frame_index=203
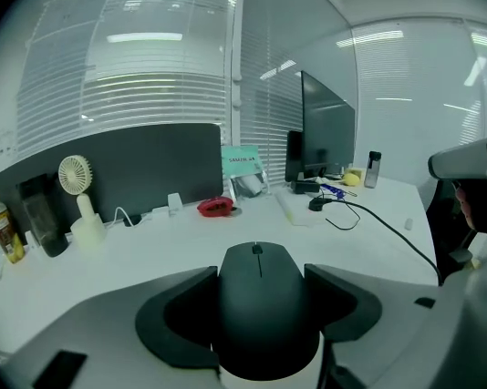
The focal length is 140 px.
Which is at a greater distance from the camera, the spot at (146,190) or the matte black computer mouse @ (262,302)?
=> The spot at (146,190) is deeper.
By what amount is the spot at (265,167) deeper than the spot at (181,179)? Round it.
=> Roughly 20 cm farther from the camera.
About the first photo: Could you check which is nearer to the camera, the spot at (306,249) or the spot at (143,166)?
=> Closer: the spot at (306,249)
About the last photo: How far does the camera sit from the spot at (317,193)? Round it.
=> Its depth is about 45 cm.
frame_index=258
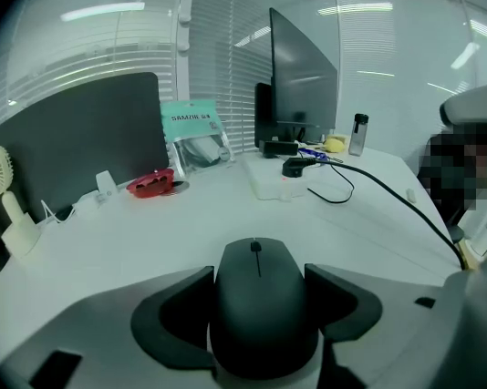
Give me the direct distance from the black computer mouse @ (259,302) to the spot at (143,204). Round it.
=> Best guess: 25 cm.
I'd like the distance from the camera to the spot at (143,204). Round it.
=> Roughly 22 cm from the viewpoint.
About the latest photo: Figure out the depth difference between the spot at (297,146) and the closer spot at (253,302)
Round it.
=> Just about 24 cm.
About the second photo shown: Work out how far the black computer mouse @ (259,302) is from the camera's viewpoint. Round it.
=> Estimated at 6 cm.
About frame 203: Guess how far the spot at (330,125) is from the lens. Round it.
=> Its depth is about 51 cm.
